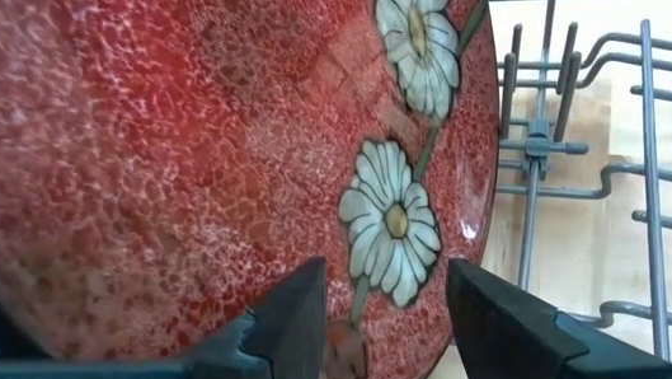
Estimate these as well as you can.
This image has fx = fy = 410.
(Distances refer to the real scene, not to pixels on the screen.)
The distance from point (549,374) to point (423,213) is 100 mm.
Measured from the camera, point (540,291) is 184 mm away.
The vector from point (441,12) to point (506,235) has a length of 110 mm.
